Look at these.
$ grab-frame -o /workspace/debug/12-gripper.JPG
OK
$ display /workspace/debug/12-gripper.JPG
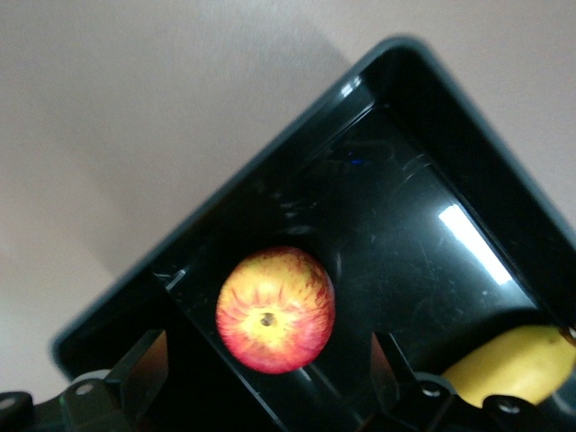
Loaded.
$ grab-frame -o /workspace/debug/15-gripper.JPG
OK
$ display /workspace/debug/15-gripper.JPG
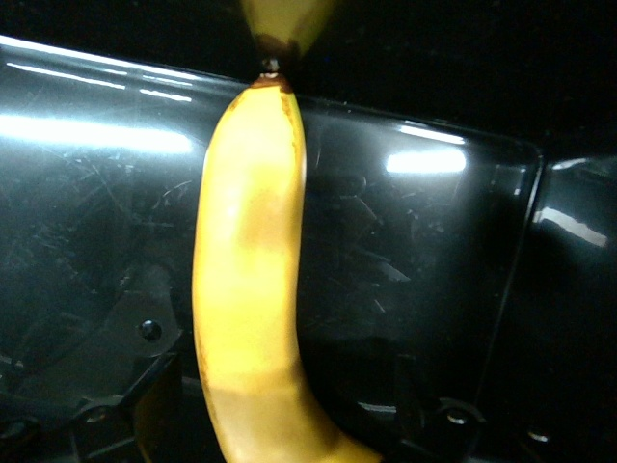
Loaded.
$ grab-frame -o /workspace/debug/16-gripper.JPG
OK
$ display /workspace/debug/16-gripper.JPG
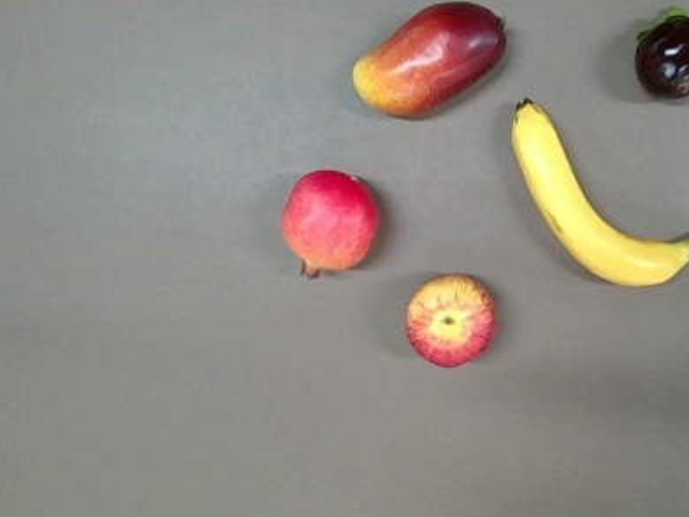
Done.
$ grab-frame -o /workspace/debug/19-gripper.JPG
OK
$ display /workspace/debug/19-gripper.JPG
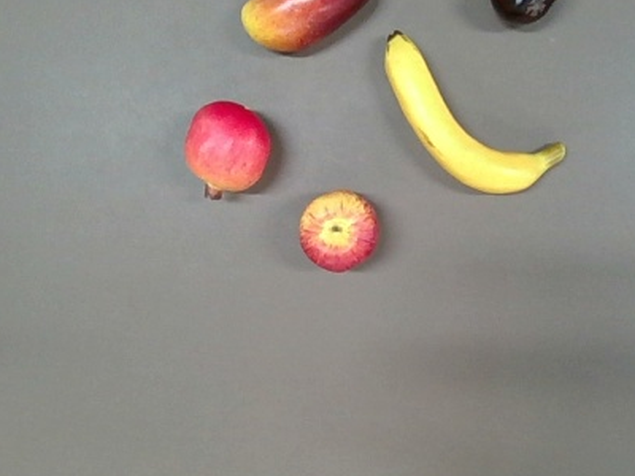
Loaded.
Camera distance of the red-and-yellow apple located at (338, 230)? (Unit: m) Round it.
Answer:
about 0.54 m
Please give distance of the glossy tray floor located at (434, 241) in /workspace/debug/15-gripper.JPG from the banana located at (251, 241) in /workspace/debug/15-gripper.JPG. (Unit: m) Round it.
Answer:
about 0.08 m
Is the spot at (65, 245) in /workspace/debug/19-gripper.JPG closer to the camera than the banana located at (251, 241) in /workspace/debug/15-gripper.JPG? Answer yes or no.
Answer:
no
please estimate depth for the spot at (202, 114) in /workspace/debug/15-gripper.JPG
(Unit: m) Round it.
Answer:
about 0.15 m
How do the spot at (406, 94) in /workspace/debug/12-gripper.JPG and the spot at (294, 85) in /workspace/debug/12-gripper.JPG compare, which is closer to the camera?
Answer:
the spot at (406, 94) in /workspace/debug/12-gripper.JPG
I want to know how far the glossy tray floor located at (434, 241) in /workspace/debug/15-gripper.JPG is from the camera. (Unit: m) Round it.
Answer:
about 0.16 m
